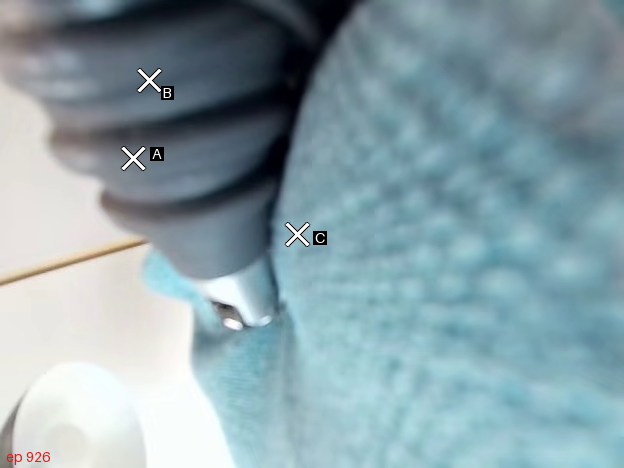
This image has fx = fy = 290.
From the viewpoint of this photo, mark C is 2.3 inches away.
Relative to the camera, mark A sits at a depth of 1.9 inches.
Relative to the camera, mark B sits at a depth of 1.6 inches.
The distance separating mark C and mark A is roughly 1.2 inches.
